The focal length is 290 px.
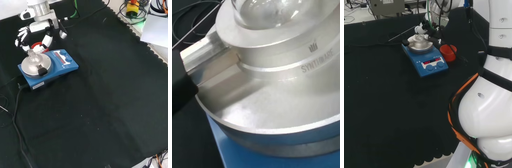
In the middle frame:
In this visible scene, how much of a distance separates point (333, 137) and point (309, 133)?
0.050 ft

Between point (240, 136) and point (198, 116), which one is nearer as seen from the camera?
point (240, 136)

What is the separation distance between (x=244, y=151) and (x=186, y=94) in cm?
5.2

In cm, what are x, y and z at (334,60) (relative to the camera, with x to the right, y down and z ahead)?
(4.2, -1.2, 15.7)

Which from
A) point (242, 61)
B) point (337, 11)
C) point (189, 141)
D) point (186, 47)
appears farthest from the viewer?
point (186, 47)

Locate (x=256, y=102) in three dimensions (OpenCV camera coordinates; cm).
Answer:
(0.0, 1.0, 15.9)

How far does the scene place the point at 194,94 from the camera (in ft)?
0.547

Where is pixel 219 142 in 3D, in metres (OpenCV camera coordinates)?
(-0.025, 0.040, 0.197)

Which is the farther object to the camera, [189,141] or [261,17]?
[189,141]

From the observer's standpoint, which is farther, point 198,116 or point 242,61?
point 198,116

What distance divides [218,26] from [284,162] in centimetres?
8.8

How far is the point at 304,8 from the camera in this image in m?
0.152

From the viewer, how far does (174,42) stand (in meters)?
0.423

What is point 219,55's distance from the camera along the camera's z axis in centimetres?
16.5

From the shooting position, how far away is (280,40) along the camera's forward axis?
0.144 meters

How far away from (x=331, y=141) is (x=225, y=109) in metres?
0.059

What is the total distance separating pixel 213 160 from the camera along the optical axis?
0.264 meters

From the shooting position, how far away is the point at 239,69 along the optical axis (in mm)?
180

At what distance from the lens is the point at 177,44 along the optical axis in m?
0.409

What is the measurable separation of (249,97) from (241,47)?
2.9 cm

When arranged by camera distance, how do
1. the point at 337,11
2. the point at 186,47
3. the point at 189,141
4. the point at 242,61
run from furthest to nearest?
the point at 186,47, the point at 189,141, the point at 242,61, the point at 337,11

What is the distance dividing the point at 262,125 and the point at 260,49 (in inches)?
1.53

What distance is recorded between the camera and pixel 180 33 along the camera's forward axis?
43.3 centimetres
